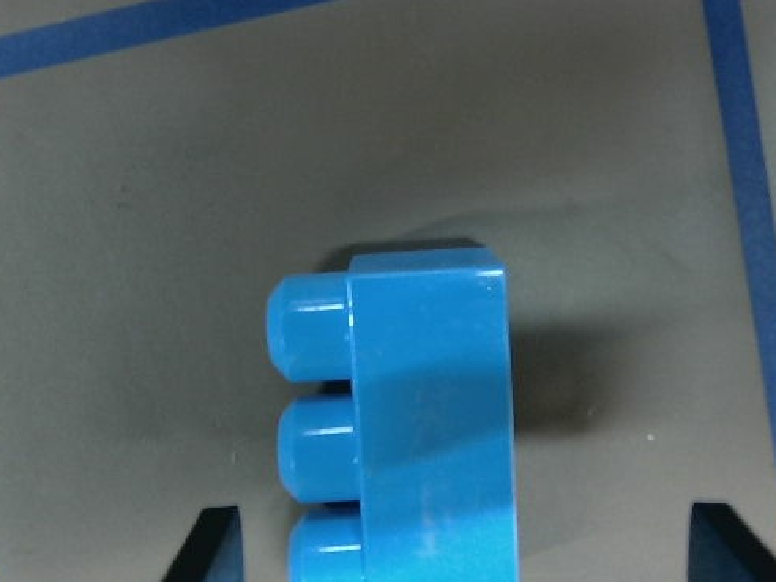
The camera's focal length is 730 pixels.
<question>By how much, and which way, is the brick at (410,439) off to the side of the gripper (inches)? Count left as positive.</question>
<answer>+0.5</answer>
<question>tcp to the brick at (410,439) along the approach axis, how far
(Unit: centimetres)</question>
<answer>1.9</answer>
